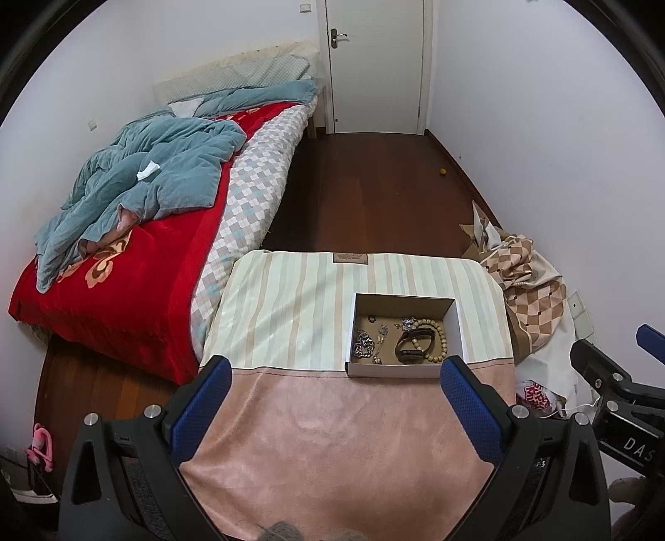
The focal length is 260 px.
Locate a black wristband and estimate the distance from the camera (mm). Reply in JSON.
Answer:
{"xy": [413, 343], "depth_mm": 424}

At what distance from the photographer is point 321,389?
0.387 meters

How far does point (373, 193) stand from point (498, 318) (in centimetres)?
118.6

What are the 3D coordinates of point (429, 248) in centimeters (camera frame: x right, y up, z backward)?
(46.1, 16.3, -117.1)

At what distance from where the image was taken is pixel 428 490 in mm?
271

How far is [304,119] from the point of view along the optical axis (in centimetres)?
126.3

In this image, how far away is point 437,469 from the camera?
0.955ft

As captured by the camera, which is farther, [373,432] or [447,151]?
[447,151]

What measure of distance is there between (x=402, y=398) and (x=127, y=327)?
0.607m

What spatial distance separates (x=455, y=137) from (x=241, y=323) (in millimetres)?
1890

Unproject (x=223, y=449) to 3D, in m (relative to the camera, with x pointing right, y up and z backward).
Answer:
(-0.178, -0.268, -0.316)

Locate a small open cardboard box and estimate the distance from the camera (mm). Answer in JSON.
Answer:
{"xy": [456, 329], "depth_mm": 376}

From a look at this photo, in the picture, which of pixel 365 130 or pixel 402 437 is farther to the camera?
pixel 365 130

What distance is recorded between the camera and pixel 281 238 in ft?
4.080

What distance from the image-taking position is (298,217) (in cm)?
133.9

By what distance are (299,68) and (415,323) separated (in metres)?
2.055

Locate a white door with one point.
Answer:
(373,63)

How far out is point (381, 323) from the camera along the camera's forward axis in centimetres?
45.5

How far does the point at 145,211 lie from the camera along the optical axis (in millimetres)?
611

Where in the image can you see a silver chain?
[362, 346]

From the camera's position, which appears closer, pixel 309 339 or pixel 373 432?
pixel 373 432
